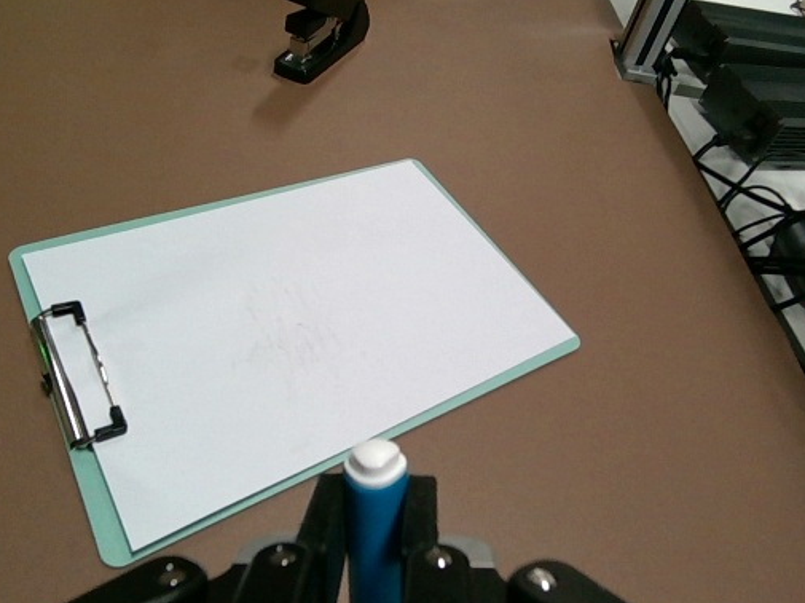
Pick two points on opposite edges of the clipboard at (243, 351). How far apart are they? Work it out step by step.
True size ≈ 30.6 cm
Edge pixels: (55, 411), (511, 266)
Size in the image = sqrt((511 - 55)^2 + (411 - 266)^2) = 478 px
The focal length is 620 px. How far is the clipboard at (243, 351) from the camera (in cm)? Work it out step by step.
Depth = focal length * true size / size in the image = 620 * 30.6 / 478 = 39.7 cm
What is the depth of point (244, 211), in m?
0.448
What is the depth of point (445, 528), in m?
0.320
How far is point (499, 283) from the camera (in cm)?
45.1
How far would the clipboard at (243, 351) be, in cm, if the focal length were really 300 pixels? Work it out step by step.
Depth = focal length * true size / size in the image = 300 * 30.6 / 478 = 19.2 cm
